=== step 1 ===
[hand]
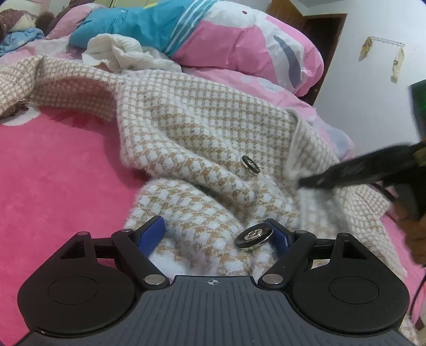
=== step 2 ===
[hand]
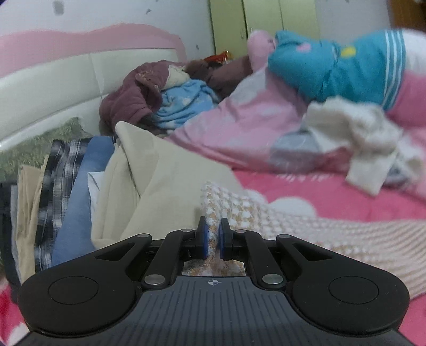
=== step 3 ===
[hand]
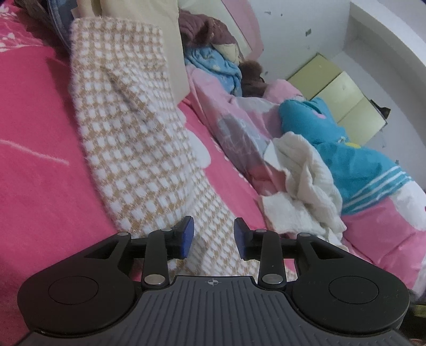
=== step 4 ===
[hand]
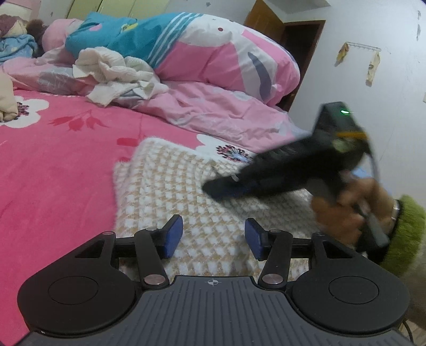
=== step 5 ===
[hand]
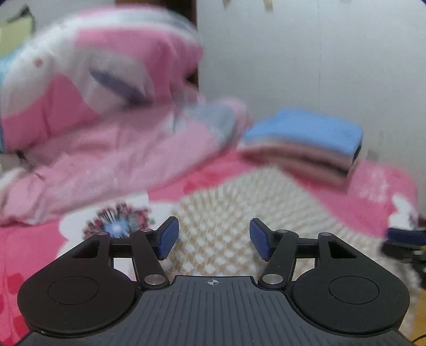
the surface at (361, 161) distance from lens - 48 cm
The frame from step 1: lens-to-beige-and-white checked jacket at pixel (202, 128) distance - 22 cm
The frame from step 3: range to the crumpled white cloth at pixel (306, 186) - 37 cm
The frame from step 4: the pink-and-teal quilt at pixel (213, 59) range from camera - 67 cm
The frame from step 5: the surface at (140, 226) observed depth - 30 cm
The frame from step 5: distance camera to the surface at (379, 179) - 39 cm
